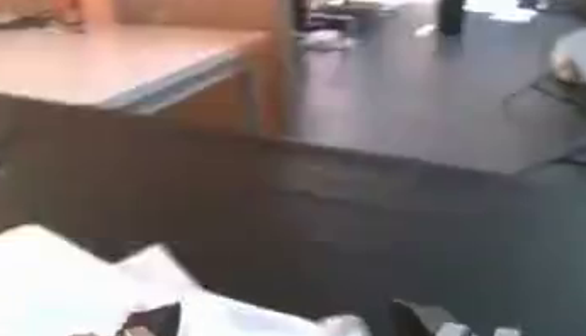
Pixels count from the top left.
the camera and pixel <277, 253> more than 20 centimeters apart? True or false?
true
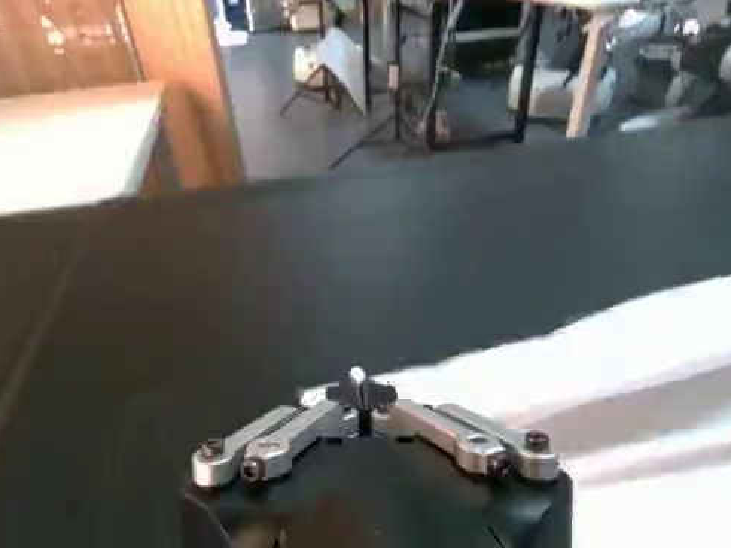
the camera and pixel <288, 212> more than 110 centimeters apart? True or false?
false
